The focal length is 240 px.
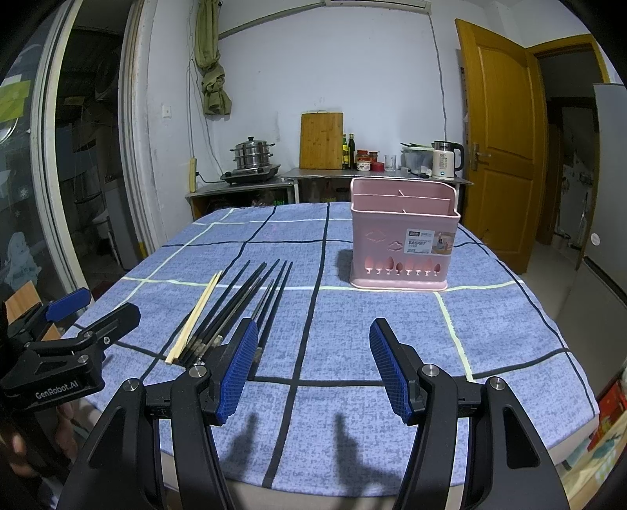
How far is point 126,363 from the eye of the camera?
0.205 metres

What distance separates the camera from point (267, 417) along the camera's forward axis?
6.55 inches

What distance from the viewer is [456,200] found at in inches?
10.98

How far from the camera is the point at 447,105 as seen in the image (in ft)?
4.341

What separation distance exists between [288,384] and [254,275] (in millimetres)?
212

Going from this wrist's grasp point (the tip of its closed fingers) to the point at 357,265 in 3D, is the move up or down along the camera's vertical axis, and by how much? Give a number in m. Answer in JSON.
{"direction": "up", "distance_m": 0.034}

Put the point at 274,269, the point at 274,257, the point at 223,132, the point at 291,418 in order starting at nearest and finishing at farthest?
the point at 291,418 → the point at 274,269 → the point at 274,257 → the point at 223,132

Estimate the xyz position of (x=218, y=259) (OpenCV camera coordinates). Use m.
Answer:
(-0.177, -0.009, 0.437)

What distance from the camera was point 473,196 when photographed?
1.294 metres

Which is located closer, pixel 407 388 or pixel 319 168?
pixel 407 388

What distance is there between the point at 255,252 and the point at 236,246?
6.3cm

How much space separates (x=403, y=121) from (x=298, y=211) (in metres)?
1.383

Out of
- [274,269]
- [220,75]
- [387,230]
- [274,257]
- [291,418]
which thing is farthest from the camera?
[220,75]

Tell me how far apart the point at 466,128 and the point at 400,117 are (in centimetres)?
55.2

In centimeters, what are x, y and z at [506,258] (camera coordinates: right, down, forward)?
(156.4, -4.7, 146.3)

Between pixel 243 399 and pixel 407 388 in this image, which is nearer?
pixel 407 388

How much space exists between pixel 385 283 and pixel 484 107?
1613 millimetres

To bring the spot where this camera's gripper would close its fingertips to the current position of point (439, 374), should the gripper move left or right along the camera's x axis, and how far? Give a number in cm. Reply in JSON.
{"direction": "right", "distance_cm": 4.4}

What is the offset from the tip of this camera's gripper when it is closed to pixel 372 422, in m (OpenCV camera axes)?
(0.047, 0.087, 0.026)

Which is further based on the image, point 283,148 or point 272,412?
point 283,148

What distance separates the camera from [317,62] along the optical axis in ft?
4.364

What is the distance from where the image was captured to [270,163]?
1729 mm

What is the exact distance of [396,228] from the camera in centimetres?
28.4

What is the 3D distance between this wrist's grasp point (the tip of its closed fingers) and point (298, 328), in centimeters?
14.2

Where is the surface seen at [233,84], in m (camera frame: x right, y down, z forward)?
(-0.611, -1.415, 1.443)

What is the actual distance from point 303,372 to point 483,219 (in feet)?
5.636

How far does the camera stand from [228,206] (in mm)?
1573
